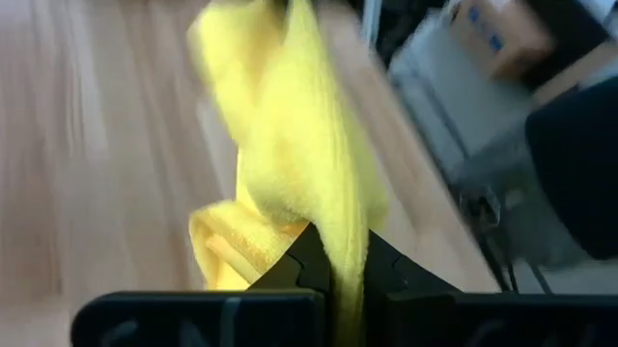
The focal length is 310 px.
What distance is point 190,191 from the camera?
30.7 centimetres

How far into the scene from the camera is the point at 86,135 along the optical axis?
0.288 metres

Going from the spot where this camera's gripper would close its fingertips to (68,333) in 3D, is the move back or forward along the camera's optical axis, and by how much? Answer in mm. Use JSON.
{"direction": "forward", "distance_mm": 112}

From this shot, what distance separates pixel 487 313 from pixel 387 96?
51.8cm

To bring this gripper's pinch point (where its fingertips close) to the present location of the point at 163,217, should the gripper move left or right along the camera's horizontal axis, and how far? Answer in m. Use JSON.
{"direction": "left", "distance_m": 0.145}

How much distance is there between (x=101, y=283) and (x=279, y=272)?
24.7cm

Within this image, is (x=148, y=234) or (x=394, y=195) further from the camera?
(x=394, y=195)

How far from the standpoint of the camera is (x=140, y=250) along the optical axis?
0.870 feet

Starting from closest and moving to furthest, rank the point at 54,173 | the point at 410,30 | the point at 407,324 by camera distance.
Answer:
the point at 407,324 < the point at 54,173 < the point at 410,30

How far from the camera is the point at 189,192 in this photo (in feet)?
1.005

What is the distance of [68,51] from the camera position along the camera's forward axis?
31.6 centimetres

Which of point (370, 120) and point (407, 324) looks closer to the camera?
point (407, 324)

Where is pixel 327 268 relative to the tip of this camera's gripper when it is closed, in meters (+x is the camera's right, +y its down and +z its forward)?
(-0.007, 0.001, -0.043)

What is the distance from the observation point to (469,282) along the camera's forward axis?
0.410m

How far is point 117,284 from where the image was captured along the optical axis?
0.812ft

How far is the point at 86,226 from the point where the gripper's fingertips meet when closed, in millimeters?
246

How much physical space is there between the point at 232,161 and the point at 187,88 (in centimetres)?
10.4

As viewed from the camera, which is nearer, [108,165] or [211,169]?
[108,165]

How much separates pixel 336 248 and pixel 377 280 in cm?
1.7

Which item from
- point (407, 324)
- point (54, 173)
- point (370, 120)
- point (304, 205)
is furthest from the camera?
point (370, 120)

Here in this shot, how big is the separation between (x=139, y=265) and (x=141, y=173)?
0.087 m

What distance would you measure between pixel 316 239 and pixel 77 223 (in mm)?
260

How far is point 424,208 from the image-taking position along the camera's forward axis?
0.437 m

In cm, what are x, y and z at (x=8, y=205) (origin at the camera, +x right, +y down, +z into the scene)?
(-23.5, 2.3, 24.0)

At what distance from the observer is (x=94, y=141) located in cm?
28.9

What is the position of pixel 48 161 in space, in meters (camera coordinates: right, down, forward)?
(-0.225, -0.013, 0.265)

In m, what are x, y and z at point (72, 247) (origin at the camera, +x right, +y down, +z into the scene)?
(-0.189, 0.057, 0.246)
